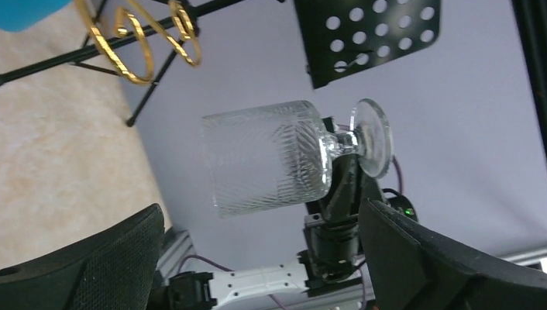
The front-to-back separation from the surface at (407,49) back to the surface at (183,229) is 28.1 cm.
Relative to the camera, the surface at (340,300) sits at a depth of 91.3 cm.
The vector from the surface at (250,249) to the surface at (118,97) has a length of 52.2 cm.
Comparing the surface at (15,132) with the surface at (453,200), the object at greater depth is the surface at (453,200).
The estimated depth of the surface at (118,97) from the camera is 79.0 cm.
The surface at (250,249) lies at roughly 92.5 cm from the camera.
